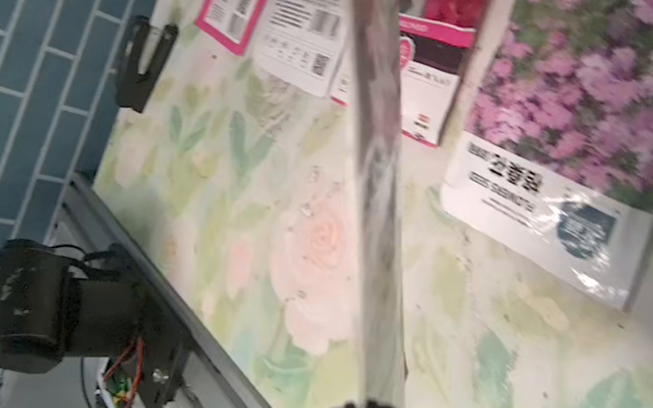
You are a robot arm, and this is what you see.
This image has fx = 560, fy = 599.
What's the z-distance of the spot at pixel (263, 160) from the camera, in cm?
I'd say 46.4 cm.
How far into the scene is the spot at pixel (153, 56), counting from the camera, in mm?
Looks like 641 mm.
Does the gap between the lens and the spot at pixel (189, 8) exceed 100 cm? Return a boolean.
false
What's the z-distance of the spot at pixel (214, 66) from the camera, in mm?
Depth: 553 mm.
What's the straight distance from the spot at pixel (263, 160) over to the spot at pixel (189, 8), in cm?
Just about 26.2 cm.
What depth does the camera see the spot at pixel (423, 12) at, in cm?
It's roughly 35.4 cm from the lens.
